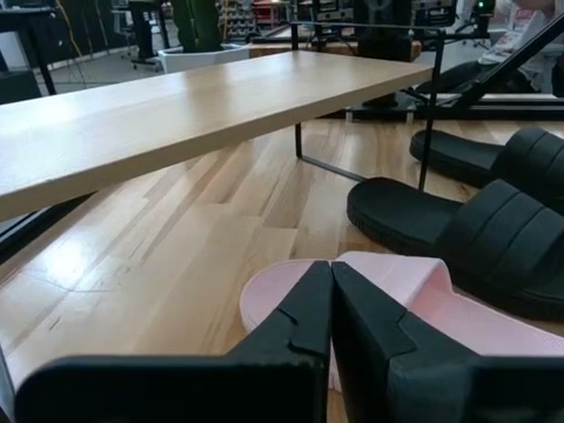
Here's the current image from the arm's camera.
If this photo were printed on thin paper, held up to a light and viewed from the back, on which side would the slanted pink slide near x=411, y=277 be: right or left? left
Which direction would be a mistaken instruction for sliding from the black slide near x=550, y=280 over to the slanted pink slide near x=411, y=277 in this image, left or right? right
